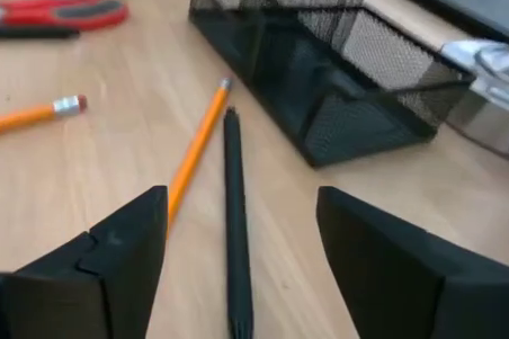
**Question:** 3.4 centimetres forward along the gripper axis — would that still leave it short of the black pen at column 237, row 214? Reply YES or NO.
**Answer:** YES.

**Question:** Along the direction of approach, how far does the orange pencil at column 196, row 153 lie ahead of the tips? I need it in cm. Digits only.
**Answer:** 9.1

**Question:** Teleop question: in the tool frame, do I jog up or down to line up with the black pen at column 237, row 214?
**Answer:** down

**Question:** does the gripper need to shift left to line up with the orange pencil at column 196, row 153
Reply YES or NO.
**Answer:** YES.

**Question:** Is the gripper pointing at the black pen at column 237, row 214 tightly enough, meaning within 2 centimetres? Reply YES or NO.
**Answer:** NO.

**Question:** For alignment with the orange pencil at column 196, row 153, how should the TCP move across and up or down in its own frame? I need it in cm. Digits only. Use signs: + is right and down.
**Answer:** -1.6, 2.4

